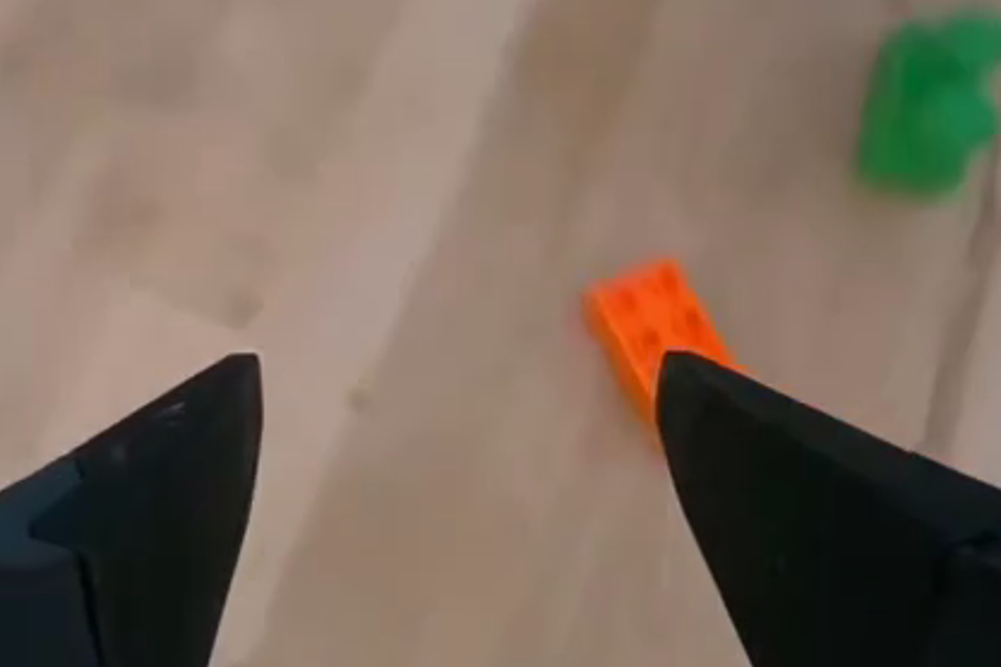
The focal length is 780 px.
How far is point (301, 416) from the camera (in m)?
0.265
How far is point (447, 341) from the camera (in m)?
0.273
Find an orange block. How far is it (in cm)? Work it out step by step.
Location: (649, 320)
Edges: (613, 362), (701, 312)
Span in the image = √((701 − 613)² + (362 − 312)²) = 101 px
True span ≈ 3.3 cm
Distance from the camera = focal length × true span ÷ span in the image = 780 × 3.3 ÷ 101 = 25.5 cm
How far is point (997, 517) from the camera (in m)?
0.062
